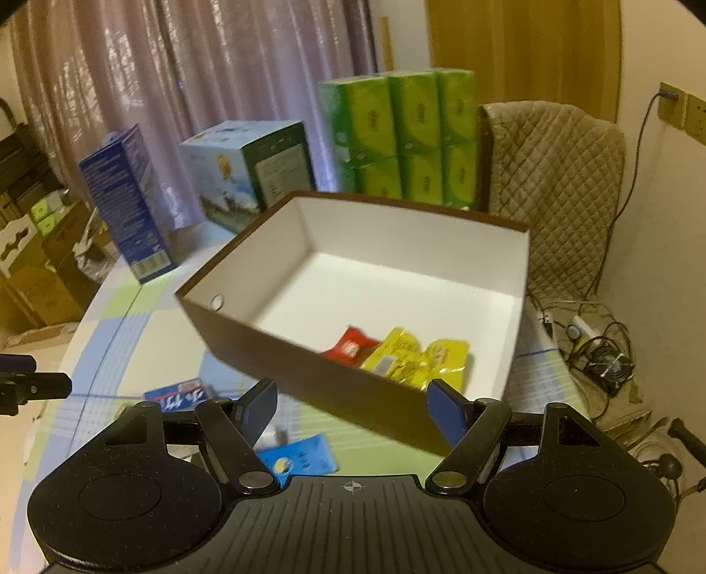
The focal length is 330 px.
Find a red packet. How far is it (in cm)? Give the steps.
Location: (351, 347)
Edges: (340, 337), (364, 359)
Size in pixels = sqrt((364 - 340)^2 + (359 - 337)^2) = 33 px
Physical size: about 3.7 cm
Depth = focal length * physical size / size in pixels = 330 * 3.7 / 33 = 37.0 cm
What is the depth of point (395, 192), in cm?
52.0
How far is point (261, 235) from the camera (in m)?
0.437
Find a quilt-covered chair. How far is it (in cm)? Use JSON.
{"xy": [556, 186], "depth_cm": 60.6}
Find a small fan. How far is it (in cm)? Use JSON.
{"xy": [609, 362], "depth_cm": 60.5}
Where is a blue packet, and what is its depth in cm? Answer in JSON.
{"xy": [300, 455], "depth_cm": 30.5}
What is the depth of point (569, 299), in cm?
78.8
